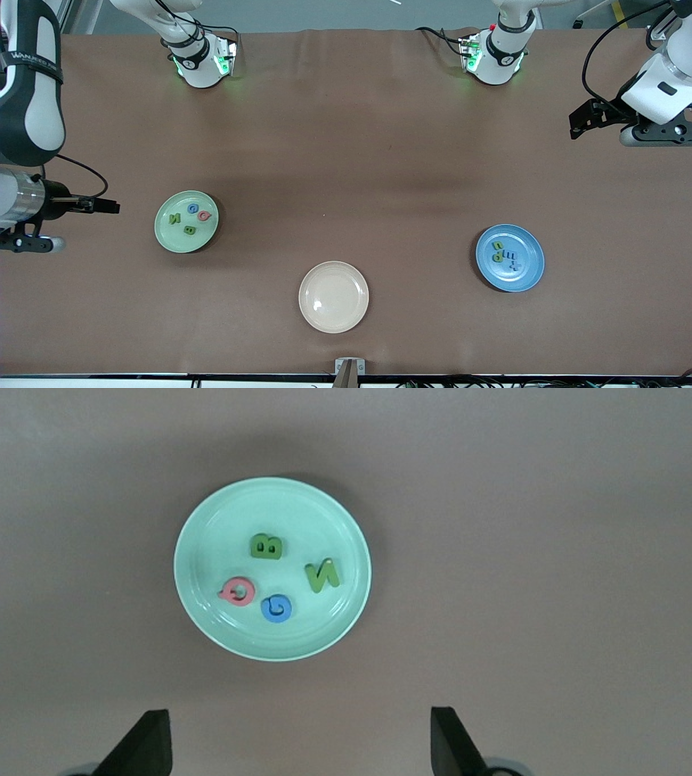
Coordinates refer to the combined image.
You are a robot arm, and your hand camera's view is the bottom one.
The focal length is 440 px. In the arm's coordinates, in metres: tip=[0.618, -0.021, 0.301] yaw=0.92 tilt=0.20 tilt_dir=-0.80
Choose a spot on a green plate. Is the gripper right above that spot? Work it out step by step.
Green plate: pixel (208, 549)
Spot straight below the gripper: (324, 524)
Gap right in the picture ≈ -0.122 m
Gap up in the picture ≈ -0.025 m
Picture right, in the arm's axes = (cos(yaw), sin(yaw)) = (cos(0.92), sin(0.92)) = (0.606, 0.796)
Picture up, in the arm's axes = (-sin(yaw), cos(yaw)) = (-0.796, 0.606)
Move = gap right × picture right + gap up × picture up = -0.122 × (0.606, 0.796) + (-0.025) × (-0.796, 0.606) = (-0.054, -0.112) m
New position = tip + move = (0.618, -0.021) + (-0.054, -0.112) = (0.564, -0.133) m
Distance to move = √((-0.054)² + (-0.112)²) = 0.124 m
Lined up (within 0.02 m)? 0.124 ≥ 0.02, so no
